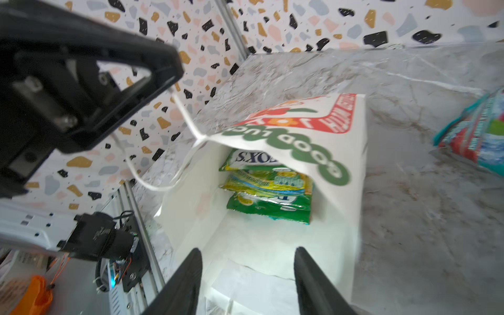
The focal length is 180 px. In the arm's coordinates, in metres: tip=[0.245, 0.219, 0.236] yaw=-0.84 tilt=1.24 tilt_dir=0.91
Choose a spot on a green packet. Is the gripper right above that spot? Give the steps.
Green packet: at (281, 207)
Spot straight below the gripper: (318, 298)
Offset right in the image ≈ -0.018 m
Offset up in the image ≈ 0.101 m
Image right, in the arm's axes = (cos(yaw), sin(yaw)) = (cos(-0.84), sin(-0.84)) = (0.667, -0.745)
Image up, in the arm's axes = (-sin(yaw), cos(yaw)) = (0.745, 0.667)
Move = offset right × image right + offset up × image up = -0.018 × (0.667, -0.745) + 0.101 × (0.745, 0.667) = (0.063, 0.081) m
Target = tip + move = (0.245, 0.219) + (0.063, 0.081) = (0.308, 0.300) m
Distance to move = √(0.063² + 0.081²) = 0.103 m
Lined up (within 0.02 m)? 0.103 ≥ 0.02, so no
